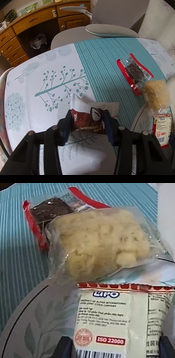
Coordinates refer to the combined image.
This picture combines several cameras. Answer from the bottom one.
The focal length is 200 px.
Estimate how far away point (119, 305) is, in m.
0.12
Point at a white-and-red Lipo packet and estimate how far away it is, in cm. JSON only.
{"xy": [123, 325], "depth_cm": 11.8}
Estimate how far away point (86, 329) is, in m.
0.12
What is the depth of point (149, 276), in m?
0.16
